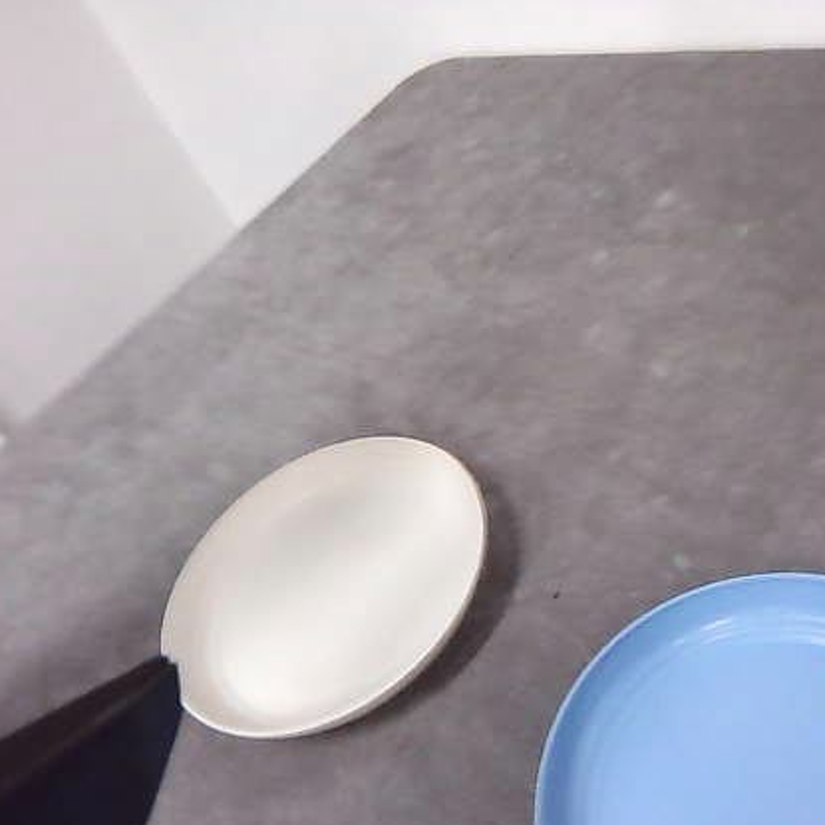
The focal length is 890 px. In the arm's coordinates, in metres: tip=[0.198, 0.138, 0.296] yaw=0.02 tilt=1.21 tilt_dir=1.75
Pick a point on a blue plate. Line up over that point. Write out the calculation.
Blue plate: pixel (752, 772)
Going straight down, the gripper lands: below the picture
Error right in the picture ≈ 0.004 m
Error up in the picture ≈ 0.116 m
Picture right, in the arm's axes = (cos(yaw), sin(yaw)) = (cos(0.02), sin(0.02)) = (1.000, 0.020)
Picture up, in the arm's axes = (-sin(yaw), cos(yaw)) = (-0.020, 1.000)
Move = error right × picture right + error up × picture up = 0.004 × (1.000, 0.020) + 0.116 × (-0.020, 1.000) = (0.002, 0.116) m
Target = tip + move = (0.198, 0.138) + (0.002, 0.116) = (0.200, 0.254) m
Distance to move = √(0.002² + 0.116²) = 0.116 m
Lined up already (within 0.02 m)? 0.116 ≥ 0.02, so no
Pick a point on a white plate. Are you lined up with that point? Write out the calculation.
White plate: pixel (330, 579)
Going straight down, the gripper lands: below the picture
Error right in the picture ≈ -0.213 m
Error up in the picture ≈ 0.270 m
Picture right, in the arm's axes = (cos(yaw), sin(yaw)) = (cos(0.02), sin(0.02)) = (1.000, 0.020)
Picture up, in the arm's axes = (-sin(yaw), cos(yaw)) = (-0.020, 1.000)
Move = error right × picture right + error up × picture up = -0.213 × (1.000, 0.020) + 0.270 × (-0.020, 1.000) = (-0.218, 0.266) m
Target = tip + move = (0.198, 0.138) + (-0.218, 0.266) = (-0.020, 0.404) m
Distance to move = √((-0.218)² + 0.266²) = 0.344 m
Lined up (within 0.02 m)? 0.344 ≥ 0.02, so no
